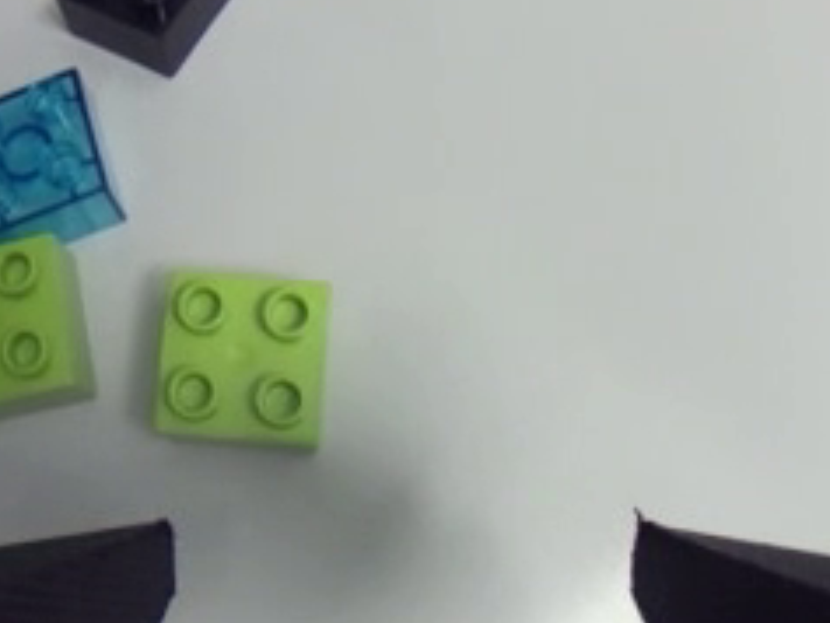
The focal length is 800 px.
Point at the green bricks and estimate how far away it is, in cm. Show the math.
Pixel: (243, 351)
Edge pixels: (234, 444), (249, 273)
Size in the image = √((249 − 234)² + (444 − 273)²) = 172 px
Actual size ≈ 3.2 cm
Distance from the camera = focal length × actual size ÷ size in the image = 800 × 3.2 ÷ 172 = 14.9 cm
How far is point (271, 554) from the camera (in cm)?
15.7
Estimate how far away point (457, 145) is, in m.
0.18
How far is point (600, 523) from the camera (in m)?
0.17
